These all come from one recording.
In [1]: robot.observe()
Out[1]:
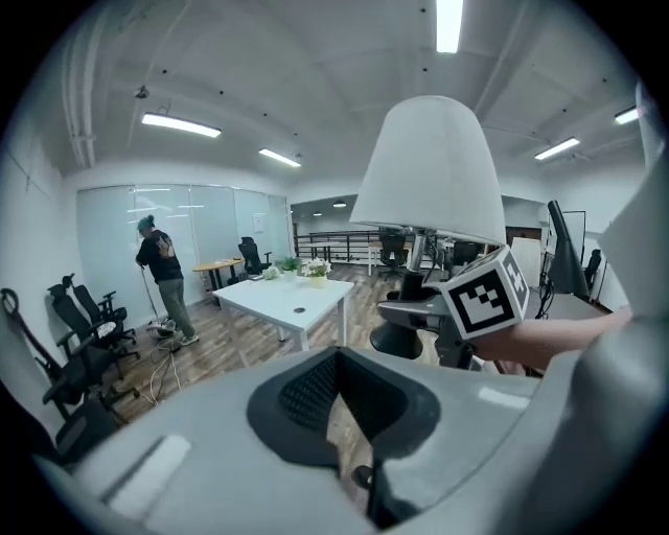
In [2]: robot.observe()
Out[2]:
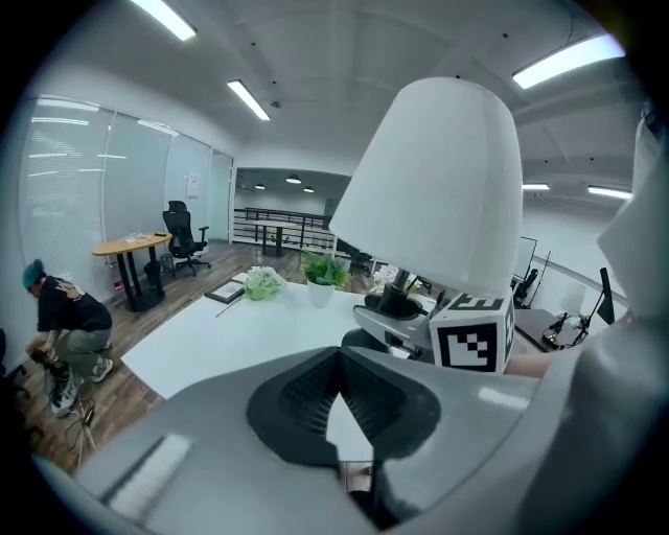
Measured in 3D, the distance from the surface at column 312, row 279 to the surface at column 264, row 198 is 4.86 m.
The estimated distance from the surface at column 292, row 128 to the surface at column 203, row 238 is 3.23 m.
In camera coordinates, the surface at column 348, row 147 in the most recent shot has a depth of 3.17 m.
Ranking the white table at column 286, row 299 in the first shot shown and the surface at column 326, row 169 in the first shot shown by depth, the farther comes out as the surface at column 326, row 169 in the first shot shown.
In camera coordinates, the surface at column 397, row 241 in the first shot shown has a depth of 3.02 m.
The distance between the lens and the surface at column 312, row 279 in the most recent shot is 0.53 m.
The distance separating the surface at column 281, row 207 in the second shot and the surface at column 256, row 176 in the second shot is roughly 1.24 m.
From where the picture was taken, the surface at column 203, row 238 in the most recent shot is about 2.18 m away.
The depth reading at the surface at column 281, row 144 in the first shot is 3.43 m.
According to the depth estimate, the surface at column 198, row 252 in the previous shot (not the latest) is 2.59 m from the camera.
